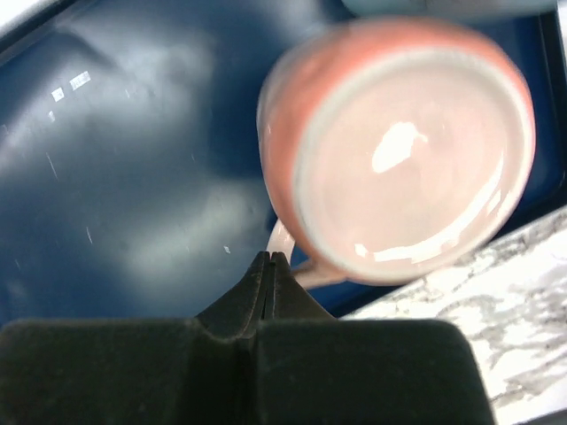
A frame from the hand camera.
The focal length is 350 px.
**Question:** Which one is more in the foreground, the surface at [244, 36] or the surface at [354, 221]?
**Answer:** surface at [354, 221]

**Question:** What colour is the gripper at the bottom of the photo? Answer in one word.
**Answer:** Black

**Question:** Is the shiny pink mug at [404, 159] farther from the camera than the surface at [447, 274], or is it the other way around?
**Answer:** surface at [447, 274]

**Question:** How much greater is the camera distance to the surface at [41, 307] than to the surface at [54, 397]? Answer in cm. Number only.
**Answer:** 18.1

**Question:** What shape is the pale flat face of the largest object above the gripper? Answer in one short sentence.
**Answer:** It is round, looking like an oval from this angle.

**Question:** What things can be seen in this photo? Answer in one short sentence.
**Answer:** A pink mug or cup, a dark blue tray or bin, part of a teal object, a marbled surface and the black gripper are in view.

